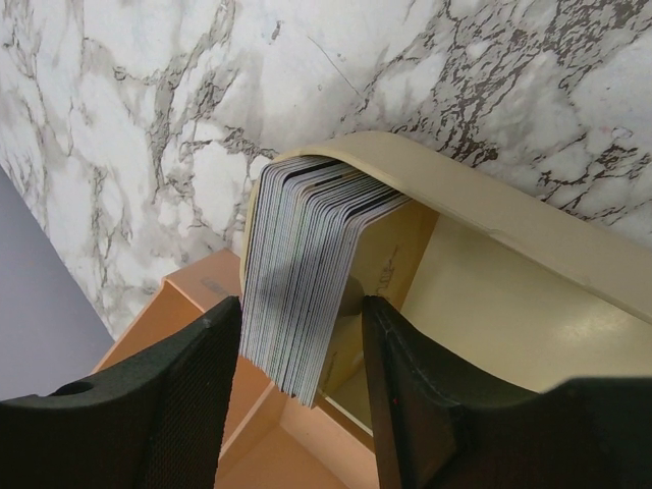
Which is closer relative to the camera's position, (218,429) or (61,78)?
(218,429)

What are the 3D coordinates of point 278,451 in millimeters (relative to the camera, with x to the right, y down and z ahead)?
(-25, 110, 232)

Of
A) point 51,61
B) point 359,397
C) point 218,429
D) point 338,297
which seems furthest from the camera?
point 51,61

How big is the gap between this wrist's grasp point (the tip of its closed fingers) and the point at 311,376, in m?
0.03

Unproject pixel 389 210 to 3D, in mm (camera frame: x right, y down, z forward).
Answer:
(19, -10, 134)

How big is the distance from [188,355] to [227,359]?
0.03 meters

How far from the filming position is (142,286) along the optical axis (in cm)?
34.6

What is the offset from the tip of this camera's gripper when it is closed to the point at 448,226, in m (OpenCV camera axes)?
(0.054, -0.027, 0.018)

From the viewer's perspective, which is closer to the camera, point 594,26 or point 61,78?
point 594,26

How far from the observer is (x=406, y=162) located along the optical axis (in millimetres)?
137

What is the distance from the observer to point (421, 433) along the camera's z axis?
6.8 cm

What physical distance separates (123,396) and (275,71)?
159 mm

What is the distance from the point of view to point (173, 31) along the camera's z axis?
21.9cm

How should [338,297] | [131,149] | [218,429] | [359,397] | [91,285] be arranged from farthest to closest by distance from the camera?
[91,285] > [131,149] > [359,397] > [338,297] > [218,429]

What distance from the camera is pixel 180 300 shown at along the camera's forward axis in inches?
9.69

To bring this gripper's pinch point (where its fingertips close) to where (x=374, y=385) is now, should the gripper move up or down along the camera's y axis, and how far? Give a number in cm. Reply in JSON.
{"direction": "down", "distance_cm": 1.8}

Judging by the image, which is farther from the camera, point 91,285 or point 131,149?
point 91,285

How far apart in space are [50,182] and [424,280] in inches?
13.75

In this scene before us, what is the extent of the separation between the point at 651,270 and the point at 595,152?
0.04 meters

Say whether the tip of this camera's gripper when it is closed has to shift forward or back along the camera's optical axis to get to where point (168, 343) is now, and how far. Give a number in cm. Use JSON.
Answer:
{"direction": "back", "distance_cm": 5.0}

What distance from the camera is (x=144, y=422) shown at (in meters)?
0.07

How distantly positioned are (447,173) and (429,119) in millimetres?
31

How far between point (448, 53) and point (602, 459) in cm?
14.0

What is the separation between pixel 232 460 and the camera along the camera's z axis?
0.21 m

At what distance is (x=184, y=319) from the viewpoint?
0.846 feet

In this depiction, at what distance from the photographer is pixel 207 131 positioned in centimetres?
23.2

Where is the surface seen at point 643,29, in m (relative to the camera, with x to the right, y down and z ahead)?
(0.083, -0.056, 0.115)
